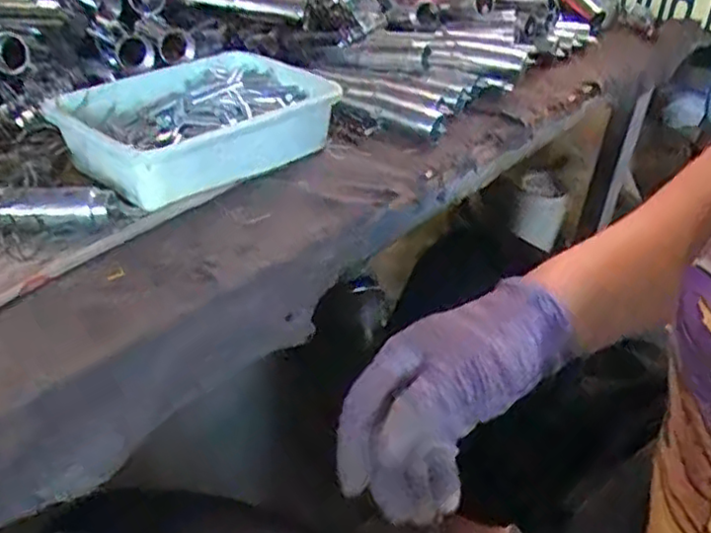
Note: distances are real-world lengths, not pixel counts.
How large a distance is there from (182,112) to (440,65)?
22.2 cm

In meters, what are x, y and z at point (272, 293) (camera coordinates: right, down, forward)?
(-0.050, 0.016, 0.402)

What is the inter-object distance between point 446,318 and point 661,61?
2.092 ft

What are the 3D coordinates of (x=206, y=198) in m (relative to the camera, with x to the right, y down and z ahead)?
(-0.094, -0.043, 0.426)

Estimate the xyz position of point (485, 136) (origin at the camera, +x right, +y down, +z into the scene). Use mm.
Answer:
(103, -103, 538)

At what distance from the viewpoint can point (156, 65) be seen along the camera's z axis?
509mm

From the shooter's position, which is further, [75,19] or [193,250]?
[75,19]

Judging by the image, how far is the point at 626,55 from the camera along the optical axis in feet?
2.618

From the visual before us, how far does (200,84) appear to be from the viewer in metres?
0.510

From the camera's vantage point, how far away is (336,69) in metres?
0.564

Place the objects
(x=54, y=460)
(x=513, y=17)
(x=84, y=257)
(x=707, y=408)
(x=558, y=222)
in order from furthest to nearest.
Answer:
1. (x=558, y=222)
2. (x=513, y=17)
3. (x=84, y=257)
4. (x=54, y=460)
5. (x=707, y=408)

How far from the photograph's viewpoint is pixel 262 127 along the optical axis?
0.436 m

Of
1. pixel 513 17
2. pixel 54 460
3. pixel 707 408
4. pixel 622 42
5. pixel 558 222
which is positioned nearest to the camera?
pixel 707 408

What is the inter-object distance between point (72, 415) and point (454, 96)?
381 millimetres

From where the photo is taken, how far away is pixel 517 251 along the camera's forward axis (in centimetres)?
101.6

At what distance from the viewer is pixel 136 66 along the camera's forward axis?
0.506 meters

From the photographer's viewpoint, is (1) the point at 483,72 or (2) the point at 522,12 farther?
(2) the point at 522,12

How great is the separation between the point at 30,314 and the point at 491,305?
23.6 centimetres

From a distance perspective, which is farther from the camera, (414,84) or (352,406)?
(414,84)

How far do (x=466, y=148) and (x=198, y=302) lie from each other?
0.832 feet

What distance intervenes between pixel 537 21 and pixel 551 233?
0.421 meters

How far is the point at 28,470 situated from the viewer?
0.315 metres

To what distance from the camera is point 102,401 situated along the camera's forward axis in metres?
0.332
